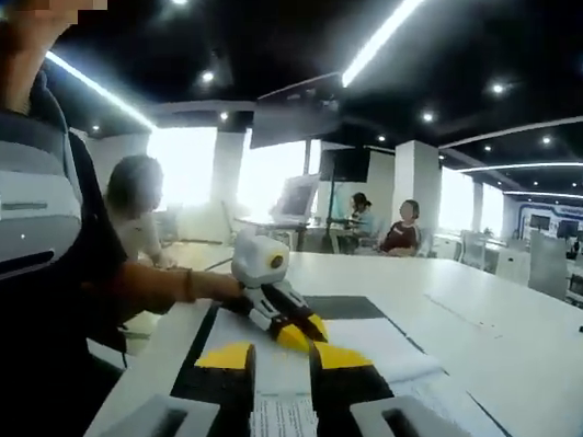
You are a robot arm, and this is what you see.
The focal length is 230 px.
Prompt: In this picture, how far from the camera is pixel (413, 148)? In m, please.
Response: 4.01 meters

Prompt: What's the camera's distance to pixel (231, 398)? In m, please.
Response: 0.06 meters

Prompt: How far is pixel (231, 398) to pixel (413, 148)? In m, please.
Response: 4.89 meters

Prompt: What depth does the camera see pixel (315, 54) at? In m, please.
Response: 2.32 meters

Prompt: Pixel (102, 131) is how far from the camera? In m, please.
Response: 3.71 meters

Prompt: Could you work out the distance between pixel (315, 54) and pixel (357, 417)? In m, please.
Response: 3.11 meters

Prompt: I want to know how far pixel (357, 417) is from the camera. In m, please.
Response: 0.05 meters

